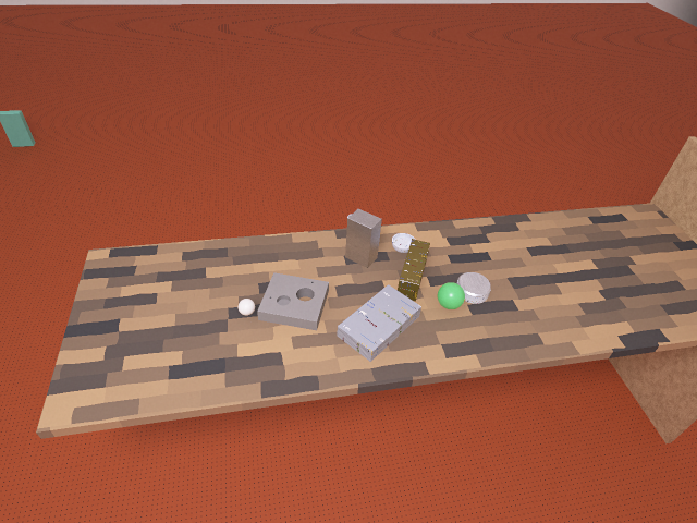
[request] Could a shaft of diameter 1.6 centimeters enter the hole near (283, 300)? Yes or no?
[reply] Yes.
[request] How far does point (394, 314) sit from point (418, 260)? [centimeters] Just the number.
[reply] 17.7
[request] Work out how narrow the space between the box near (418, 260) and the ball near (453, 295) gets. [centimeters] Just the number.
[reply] 4.7
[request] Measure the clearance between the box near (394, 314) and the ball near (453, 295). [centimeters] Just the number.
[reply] 5.5
